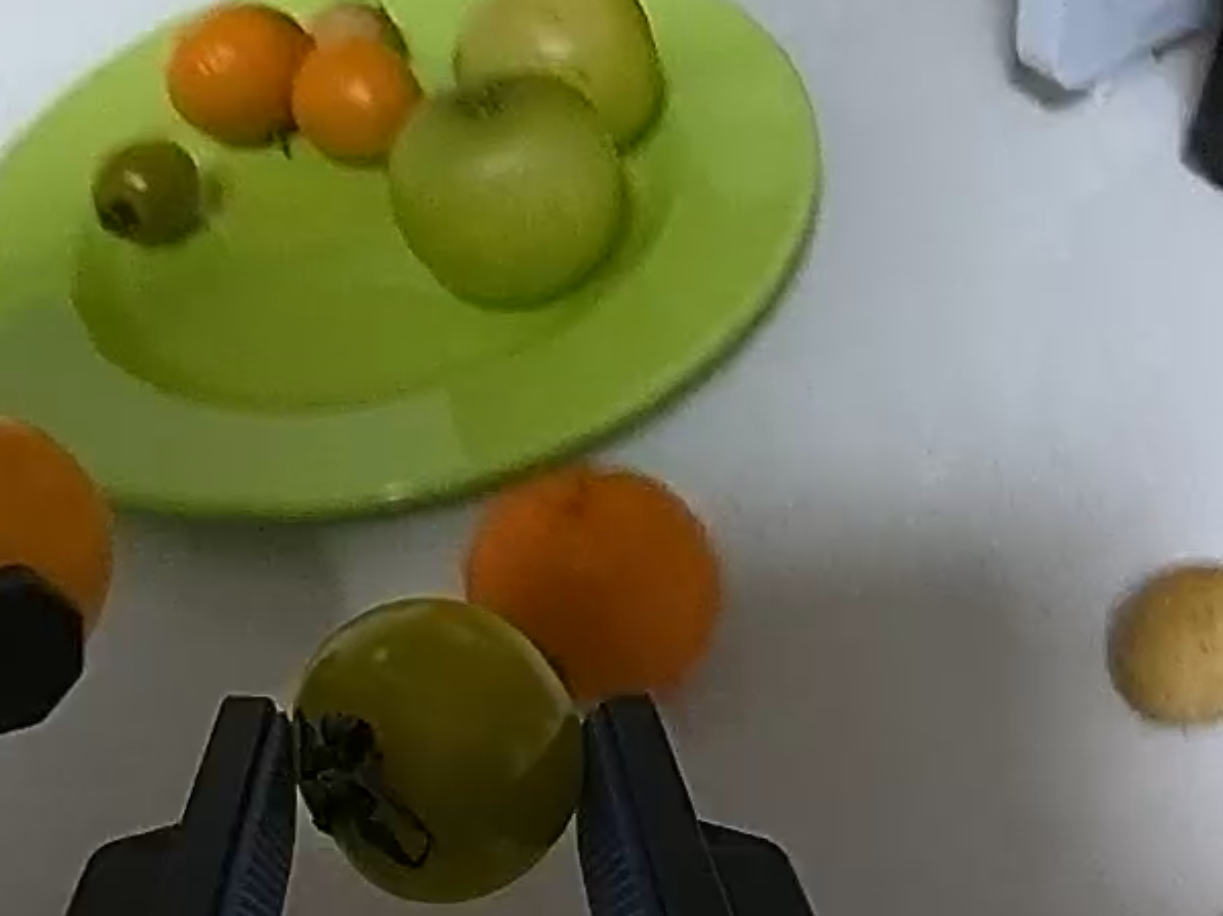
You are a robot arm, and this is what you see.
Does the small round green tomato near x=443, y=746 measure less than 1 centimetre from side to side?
no
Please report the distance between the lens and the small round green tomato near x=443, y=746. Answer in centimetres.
10.7 centimetres
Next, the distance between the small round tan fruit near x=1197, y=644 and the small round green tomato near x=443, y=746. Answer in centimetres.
13.8 centimetres
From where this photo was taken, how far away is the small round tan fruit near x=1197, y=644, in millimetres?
173 millimetres
